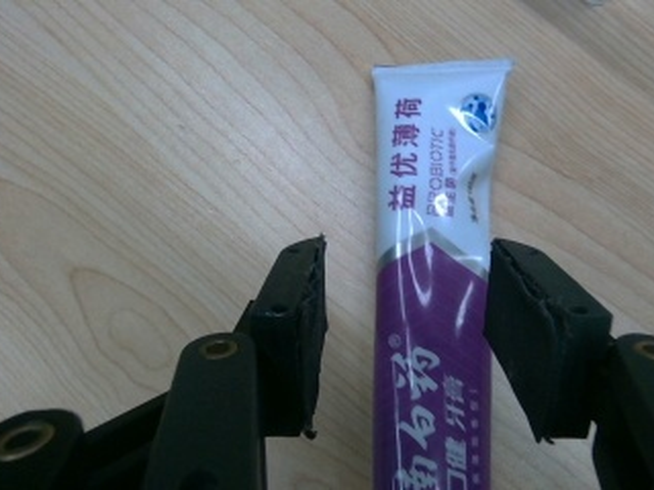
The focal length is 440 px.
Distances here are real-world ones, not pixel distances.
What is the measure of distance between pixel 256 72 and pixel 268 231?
5.9 centimetres

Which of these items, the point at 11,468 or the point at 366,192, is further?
the point at 366,192

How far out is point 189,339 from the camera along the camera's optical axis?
14.5 cm

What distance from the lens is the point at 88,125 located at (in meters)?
0.163

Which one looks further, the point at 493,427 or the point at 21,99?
the point at 21,99

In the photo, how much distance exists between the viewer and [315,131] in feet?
0.509

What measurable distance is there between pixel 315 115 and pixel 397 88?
3.1 cm

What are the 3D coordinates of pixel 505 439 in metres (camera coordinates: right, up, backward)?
(0.054, -0.059, -0.130)

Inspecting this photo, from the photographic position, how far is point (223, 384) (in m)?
0.063

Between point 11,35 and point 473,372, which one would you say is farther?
point 11,35

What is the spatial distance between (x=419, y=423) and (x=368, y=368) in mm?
30

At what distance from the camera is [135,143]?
0.160 meters

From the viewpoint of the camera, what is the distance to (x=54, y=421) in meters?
0.060

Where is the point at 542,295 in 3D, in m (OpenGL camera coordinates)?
(0.038, -0.009, -0.075)

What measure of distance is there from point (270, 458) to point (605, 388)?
0.102 m

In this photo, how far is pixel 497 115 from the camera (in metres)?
0.136

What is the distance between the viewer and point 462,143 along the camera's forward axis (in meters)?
0.132
